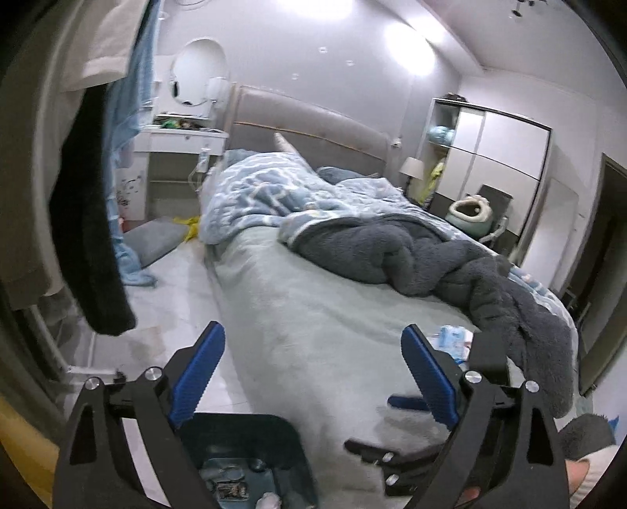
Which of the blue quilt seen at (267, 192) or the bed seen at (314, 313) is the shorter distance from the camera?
the bed

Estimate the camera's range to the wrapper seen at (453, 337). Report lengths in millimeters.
~349 mm

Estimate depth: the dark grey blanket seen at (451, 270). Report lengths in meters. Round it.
~0.53 m

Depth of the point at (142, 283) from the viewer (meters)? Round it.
~0.91 m

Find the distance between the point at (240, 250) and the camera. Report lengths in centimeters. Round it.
~68 cm

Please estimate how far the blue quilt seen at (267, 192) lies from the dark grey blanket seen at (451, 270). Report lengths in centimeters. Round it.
~60 cm

